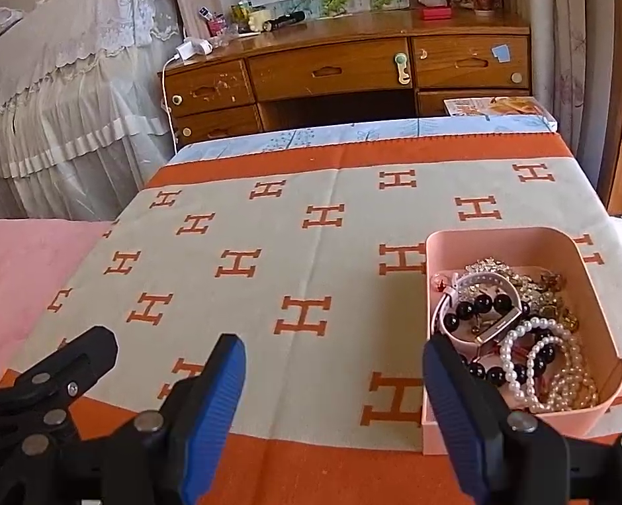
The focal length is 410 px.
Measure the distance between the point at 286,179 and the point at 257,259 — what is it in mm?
162

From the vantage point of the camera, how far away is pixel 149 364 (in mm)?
344

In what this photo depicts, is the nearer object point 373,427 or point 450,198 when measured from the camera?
point 373,427

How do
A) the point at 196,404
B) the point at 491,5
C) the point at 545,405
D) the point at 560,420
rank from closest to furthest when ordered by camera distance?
the point at 196,404 → the point at 560,420 → the point at 545,405 → the point at 491,5

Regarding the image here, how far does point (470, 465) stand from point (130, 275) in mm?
460

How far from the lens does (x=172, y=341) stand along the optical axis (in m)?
0.36

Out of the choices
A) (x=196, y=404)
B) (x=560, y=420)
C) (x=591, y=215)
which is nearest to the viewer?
(x=196, y=404)

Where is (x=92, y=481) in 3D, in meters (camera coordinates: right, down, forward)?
(-0.047, 0.049, 0.068)

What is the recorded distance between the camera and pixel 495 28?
0.86 metres

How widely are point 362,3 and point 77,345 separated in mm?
1625

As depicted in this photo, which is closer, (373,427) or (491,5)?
(373,427)

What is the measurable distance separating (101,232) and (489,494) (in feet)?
3.09

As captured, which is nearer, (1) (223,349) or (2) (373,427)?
(1) (223,349)

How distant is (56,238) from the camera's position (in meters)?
0.87

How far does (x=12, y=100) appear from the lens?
1429 mm

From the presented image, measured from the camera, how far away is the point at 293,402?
287 millimetres

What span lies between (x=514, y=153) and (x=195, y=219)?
1.424ft

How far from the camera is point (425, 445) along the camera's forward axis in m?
0.22

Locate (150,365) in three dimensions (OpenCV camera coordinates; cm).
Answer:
(-14.9, 10.4, 34.4)

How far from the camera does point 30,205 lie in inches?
64.03

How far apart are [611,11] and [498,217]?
70.2cm

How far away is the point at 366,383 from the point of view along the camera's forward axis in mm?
287

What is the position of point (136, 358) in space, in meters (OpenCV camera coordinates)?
(-0.167, 0.102, 0.353)
